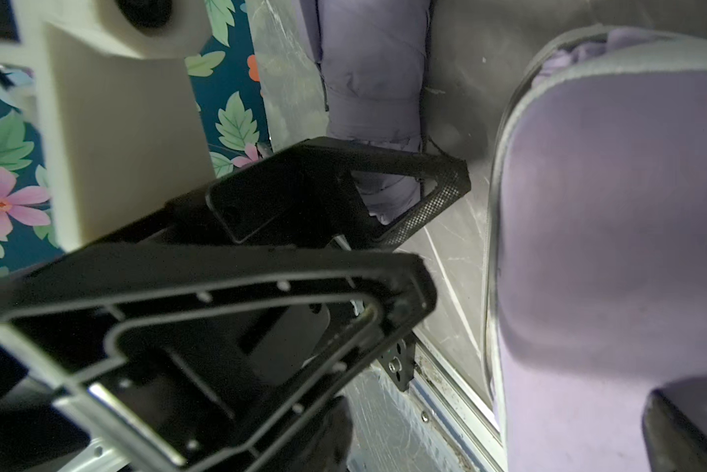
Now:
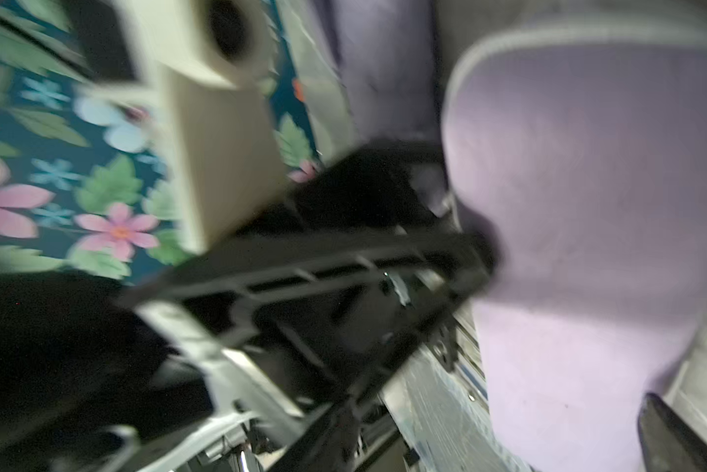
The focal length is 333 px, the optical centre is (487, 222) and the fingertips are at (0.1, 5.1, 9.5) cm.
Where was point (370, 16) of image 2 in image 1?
[359, 12]
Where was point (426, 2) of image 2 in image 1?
[423, 12]
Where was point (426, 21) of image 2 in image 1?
[421, 30]
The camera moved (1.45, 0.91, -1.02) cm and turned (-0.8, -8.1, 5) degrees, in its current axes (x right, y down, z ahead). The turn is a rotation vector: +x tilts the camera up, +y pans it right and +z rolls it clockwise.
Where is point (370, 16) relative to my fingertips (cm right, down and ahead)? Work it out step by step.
In image 1: (359, 12)
Lens distortion: small
Without the rotation = (359, 12) rotated by (0.8, 8.1, -5) degrees = (393, 25)
Disparity in x = 393 - 370 = 23 px
Pixels from centre = 393 - 487 = -94 px
Depth = (focal length * move right - pixels from centre * move ahead) / disparity = (333 * 1.45 - (-94) * (-1.02)) / 23 = (482.85 - 95.88) / 23 = 386.97 / 23 = 16.8 cm
Right of the camera ~ -6.0 cm
Down from the camera ~ -9.7 cm
Offset = (right, down, depth) - fingertips = (-6.0, -9.7, 16.8) - (0.1, 5.1, 9.5) = (-6.1, -14.8, 7.3) cm
Would closing now pinch that exact spot? no
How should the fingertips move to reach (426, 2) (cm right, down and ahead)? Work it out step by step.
In image 1: (423, 12)
Lens distortion: small
Without the rotation = (423, 12) rotated by (0.8, 8.1, -5) degrees = (453, 14)
Disparity in x = 453 - 426 = 27 px
Pixels from centre = 453 - 487 = -34 px
Depth = (focal length * move right - pixels from centre * move ahead) / disparity = (333 * 1.45 - (-34) * (-1.02)) / 27 = (482.85 - 34.68) / 27 = 448.17 / 27 = 16.6 cm
Right of the camera ~ -3.1 cm
Down from the camera ~ -10.2 cm
Offset = (right, down, depth) - fingertips = (-3.1, -10.2, 16.6) - (0.1, 5.1, 9.5) = (-3.2, -15.3, 7.1) cm
Would closing now pinch that exact spot? no
